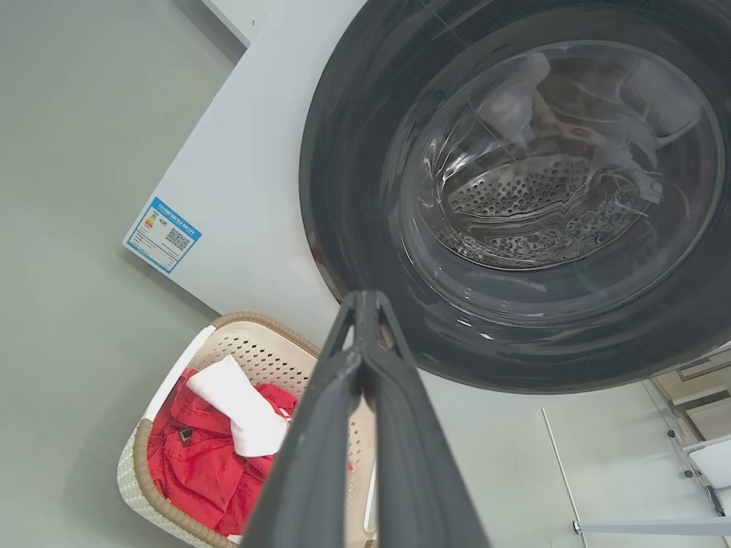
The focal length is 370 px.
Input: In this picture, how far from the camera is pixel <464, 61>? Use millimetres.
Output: 311 mm
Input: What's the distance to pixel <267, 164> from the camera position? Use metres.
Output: 0.399 m
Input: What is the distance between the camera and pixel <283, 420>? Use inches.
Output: 17.5 in
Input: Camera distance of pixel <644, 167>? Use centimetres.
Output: 35.9 cm
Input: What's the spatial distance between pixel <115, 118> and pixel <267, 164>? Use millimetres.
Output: 435 mm
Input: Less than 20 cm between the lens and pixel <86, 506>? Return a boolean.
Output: false
